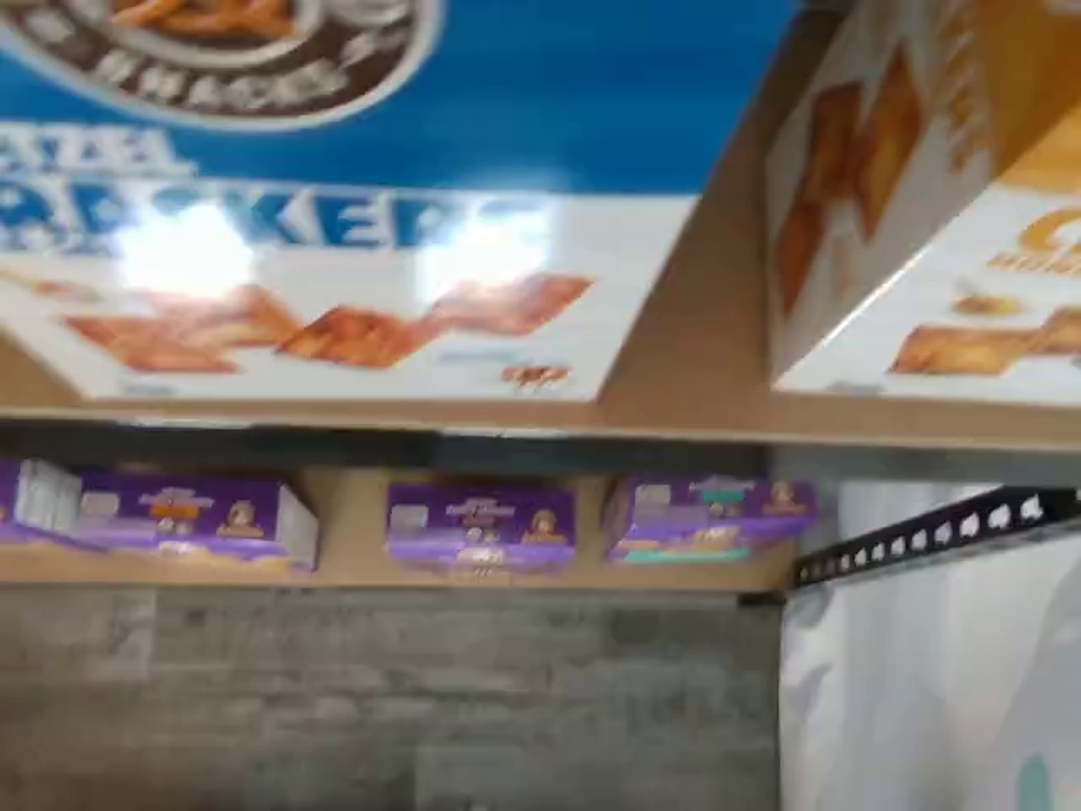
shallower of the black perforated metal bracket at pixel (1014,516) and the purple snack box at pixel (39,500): black perforated metal bracket
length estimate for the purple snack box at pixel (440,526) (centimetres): 13.4
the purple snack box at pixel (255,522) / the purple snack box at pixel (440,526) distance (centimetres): 13.0
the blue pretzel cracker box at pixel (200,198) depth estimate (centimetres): 16.6
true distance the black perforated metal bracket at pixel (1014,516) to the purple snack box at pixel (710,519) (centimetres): 23.1
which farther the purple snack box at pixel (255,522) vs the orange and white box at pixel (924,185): purple snack box
